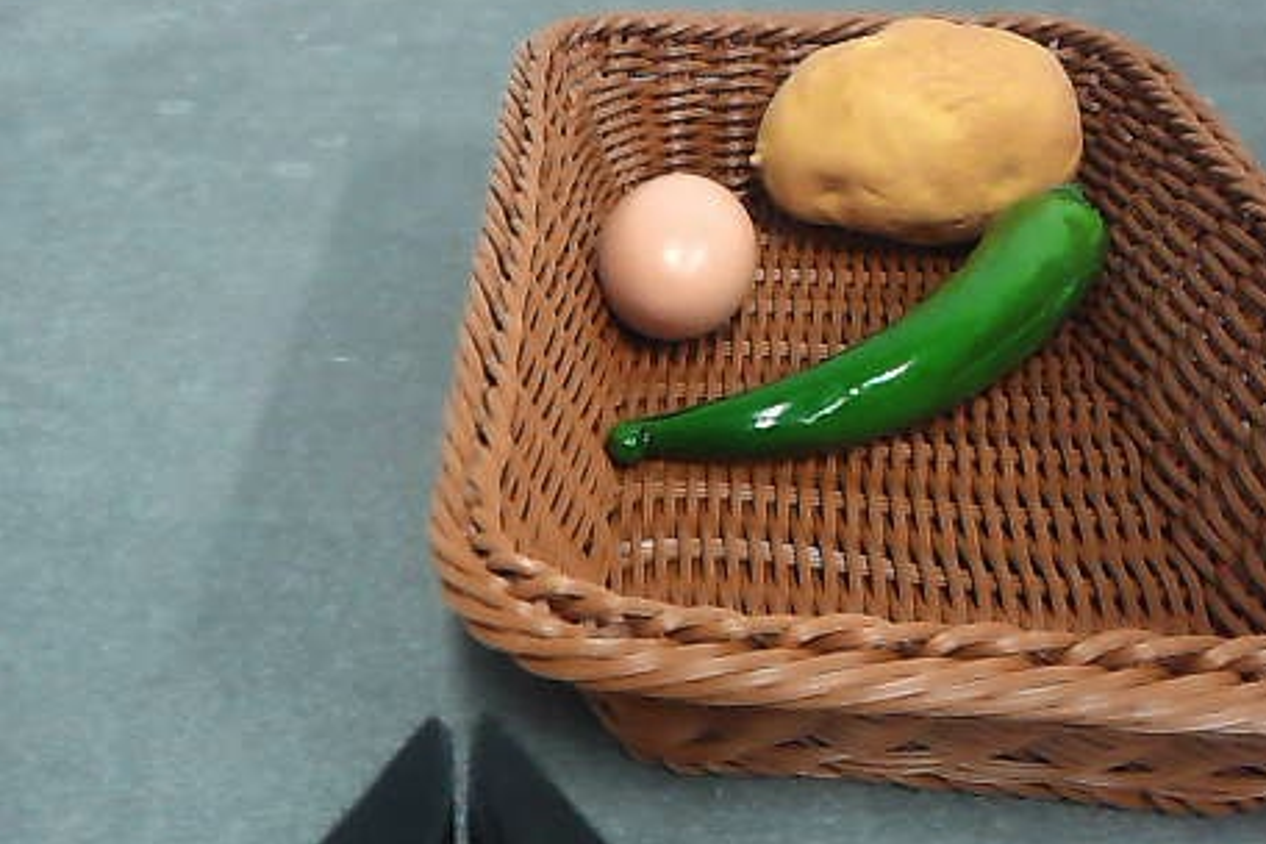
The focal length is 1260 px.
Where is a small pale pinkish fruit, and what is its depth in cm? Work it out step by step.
Location: (678, 254)
Edge pixels: (677, 173), (677, 340)
Apparent span = 340 − 173 = 167 px
Actual span ≈ 4.7 cm
Distance from the camera = focal length × actual span / apparent span = 1260 × 4.7 / 167 = 35.5 cm
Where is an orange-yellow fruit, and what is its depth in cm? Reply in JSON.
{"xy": [917, 126], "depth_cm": 35.3}
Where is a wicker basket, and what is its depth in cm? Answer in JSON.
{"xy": [859, 645], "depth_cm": 19.9}
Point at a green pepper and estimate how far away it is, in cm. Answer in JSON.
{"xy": [889, 365], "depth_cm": 30.5}
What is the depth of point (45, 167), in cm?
47.3
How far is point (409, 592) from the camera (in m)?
0.29
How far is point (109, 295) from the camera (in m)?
0.40
